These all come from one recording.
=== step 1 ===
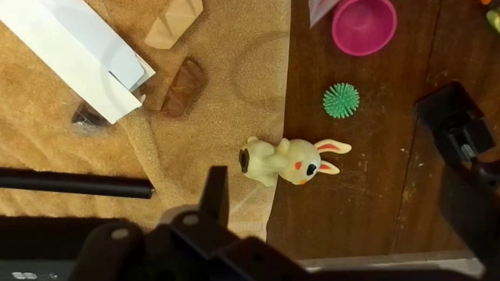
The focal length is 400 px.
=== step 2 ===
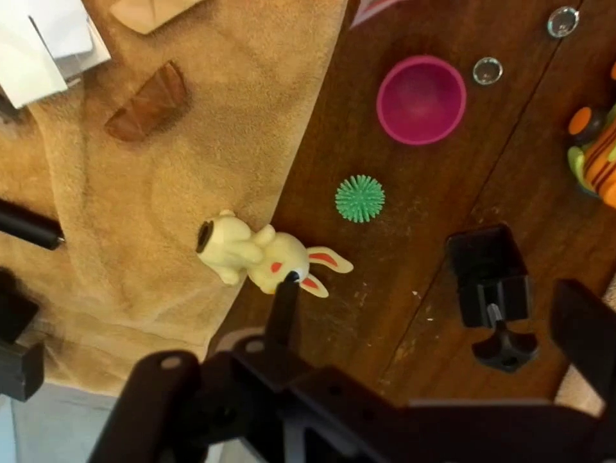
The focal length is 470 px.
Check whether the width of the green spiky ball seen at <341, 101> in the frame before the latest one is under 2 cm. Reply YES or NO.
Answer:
NO
